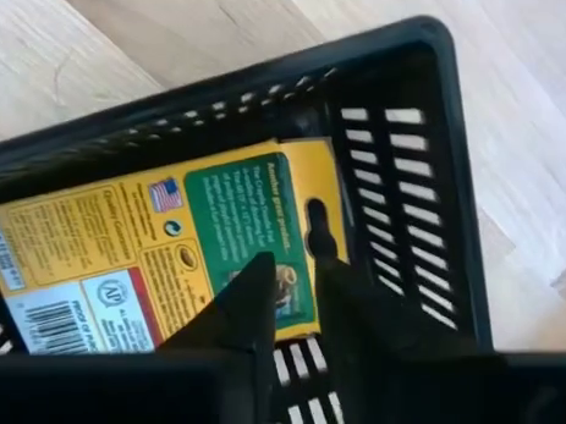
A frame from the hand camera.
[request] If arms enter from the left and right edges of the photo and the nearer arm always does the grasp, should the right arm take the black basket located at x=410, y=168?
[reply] Yes.
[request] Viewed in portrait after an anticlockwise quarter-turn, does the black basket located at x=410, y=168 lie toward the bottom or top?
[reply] Top.
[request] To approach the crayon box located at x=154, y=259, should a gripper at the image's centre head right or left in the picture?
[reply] Left.
